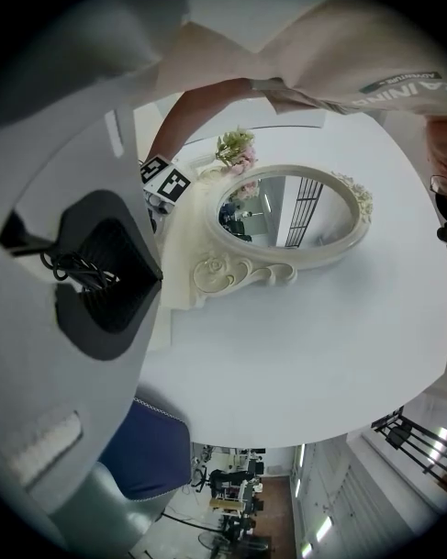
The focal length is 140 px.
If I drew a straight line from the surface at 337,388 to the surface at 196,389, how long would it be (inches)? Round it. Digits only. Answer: 18
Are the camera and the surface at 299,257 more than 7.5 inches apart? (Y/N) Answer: Y
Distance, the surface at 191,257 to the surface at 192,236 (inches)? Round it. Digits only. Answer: 3
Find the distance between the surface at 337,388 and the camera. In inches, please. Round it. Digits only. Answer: 11
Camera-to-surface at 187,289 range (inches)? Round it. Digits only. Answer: 17
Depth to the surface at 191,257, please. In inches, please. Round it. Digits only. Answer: 18
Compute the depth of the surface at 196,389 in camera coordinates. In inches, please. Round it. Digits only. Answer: 15
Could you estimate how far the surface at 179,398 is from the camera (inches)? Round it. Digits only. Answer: 15
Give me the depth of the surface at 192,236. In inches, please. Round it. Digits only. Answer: 19
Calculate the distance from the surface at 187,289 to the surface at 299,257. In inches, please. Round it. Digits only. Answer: 14
